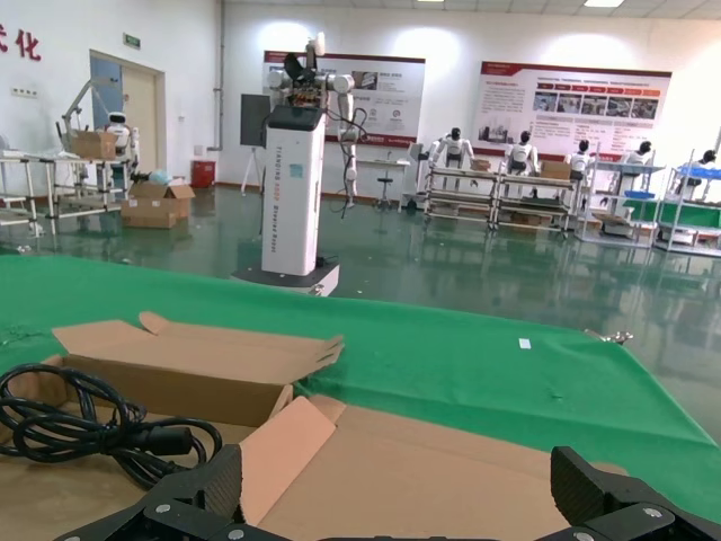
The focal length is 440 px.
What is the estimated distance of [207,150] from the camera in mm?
6979

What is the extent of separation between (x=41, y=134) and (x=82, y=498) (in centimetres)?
574.8

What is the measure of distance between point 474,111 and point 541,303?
152.50 inches

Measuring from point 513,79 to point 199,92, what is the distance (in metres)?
4.574

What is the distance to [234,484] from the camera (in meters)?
0.143

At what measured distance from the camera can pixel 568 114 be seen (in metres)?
6.026

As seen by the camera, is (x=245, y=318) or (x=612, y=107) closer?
(x=245, y=318)

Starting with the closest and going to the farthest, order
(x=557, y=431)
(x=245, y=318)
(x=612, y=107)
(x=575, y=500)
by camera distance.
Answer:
(x=575, y=500), (x=557, y=431), (x=245, y=318), (x=612, y=107)

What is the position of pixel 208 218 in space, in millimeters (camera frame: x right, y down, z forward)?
(-1870, -669, 5356)

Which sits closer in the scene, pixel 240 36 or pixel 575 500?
pixel 575 500

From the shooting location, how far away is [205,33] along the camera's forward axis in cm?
652.0

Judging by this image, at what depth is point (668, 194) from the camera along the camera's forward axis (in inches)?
205.67

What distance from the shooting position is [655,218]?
5233 millimetres

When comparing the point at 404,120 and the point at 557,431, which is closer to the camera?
the point at 557,431

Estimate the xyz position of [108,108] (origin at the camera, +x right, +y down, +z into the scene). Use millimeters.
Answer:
(-3117, -2015, 5357)

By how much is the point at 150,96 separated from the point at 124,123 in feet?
2.987

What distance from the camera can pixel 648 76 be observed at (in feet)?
18.889

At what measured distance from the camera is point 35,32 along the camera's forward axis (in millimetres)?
4520

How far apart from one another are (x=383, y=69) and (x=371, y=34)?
515mm

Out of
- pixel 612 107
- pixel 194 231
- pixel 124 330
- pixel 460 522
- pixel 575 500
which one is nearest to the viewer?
pixel 575 500

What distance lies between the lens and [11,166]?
4.409 meters

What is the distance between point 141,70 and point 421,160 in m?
3.971

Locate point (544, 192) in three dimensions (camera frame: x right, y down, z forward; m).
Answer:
(2.445, -1.089, 5.918)
